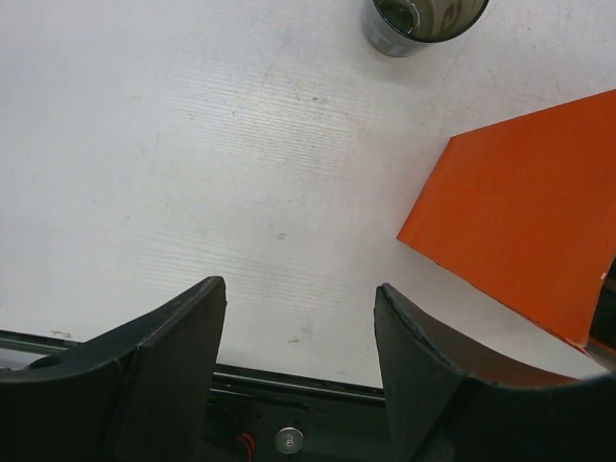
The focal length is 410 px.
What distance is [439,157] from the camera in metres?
0.393

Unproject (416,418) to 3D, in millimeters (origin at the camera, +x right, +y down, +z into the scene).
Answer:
(23, 40, 87)

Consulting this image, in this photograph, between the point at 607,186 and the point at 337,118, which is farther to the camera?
the point at 337,118

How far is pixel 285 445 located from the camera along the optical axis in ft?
1.366

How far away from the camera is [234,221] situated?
389 mm

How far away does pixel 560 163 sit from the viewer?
17.9cm

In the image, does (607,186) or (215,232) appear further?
(215,232)

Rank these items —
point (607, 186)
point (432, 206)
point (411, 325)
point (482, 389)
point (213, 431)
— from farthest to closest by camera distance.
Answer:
point (213, 431) → point (432, 206) → point (607, 186) → point (411, 325) → point (482, 389)

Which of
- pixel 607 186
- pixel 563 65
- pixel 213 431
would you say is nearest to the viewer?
pixel 607 186

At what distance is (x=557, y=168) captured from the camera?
0.180 metres

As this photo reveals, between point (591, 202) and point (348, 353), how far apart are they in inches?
11.99

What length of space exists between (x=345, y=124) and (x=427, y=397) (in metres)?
0.332

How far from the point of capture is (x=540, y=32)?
384 mm

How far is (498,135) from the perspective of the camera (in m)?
0.263

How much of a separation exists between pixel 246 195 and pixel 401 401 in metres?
0.307

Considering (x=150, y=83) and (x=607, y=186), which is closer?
(x=607, y=186)

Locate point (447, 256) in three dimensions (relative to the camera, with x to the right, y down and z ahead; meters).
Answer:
(0.087, 0.016, 0.255)

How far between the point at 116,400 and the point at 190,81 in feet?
1.149

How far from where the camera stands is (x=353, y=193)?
393mm

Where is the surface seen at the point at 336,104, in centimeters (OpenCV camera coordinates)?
(2.7, -11.7, 38.1)

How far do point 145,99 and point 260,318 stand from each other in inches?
9.00

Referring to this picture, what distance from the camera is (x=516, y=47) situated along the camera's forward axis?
1.261 ft

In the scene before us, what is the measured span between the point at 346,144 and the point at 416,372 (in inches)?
12.58
